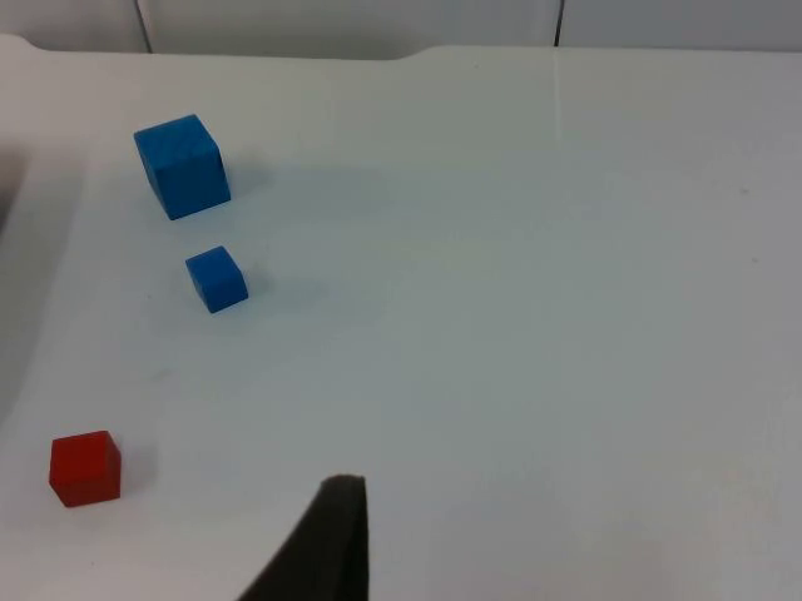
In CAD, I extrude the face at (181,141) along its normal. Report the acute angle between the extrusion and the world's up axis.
1 degree

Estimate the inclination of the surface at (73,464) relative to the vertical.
87 degrees

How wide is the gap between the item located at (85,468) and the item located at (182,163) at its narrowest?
200 millimetres

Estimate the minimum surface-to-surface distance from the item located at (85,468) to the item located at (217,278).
116 millimetres

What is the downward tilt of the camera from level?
48 degrees

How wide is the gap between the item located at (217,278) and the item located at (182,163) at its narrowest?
70 millimetres

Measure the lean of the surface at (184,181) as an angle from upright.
7 degrees

